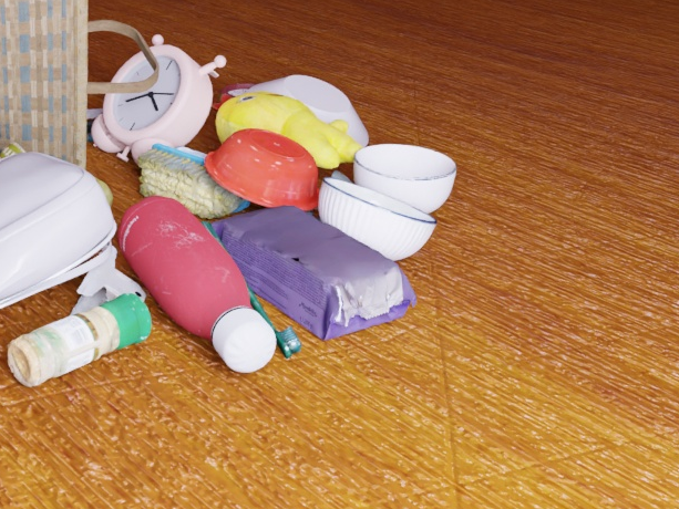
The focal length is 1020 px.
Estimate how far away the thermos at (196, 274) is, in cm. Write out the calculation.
Opposite edges: (131, 205), (264, 367)
True span parallel to the image plane ≈ 17.5 cm
Apparent span = sqrt((264 - 131)^2 + (367 - 205)^2) = 210 px
Distance = focal length * true span / apparent span = 1020 * 17.5 / 210 = 85.0 cm
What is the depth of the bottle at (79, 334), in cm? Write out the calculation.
Opposite edges: (9, 369), (149, 311)
True span parallel to the image plane ≈ 11.7 cm
Apparent span = sqrt((149 - 9)^2 + (369 - 311)^2) = 152 px
Distance = focal length * true span / apparent span = 1020 * 11.7 / 152 = 78.5 cm
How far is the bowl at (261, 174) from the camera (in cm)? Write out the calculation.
Opposite edges: (205, 156), (318, 184)
True span parallel to the image plane ≈ 12.2 cm
Apparent span = sqrt((318 - 205)^2 + (184 - 156)^2) = 116 px
Distance = focal length * true span / apparent span = 1020 * 12.2 / 116 = 107.3 cm
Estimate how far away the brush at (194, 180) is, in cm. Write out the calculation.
Opposite edges: (137, 159), (250, 204)
True span parallel to the image plane ≈ 13.2 cm
Apparent span = sqrt((250 - 137)^2 + (204 - 159)^2) = 122 px
Distance = focal length * true span / apparent span = 1020 * 13.2 / 122 = 110.4 cm
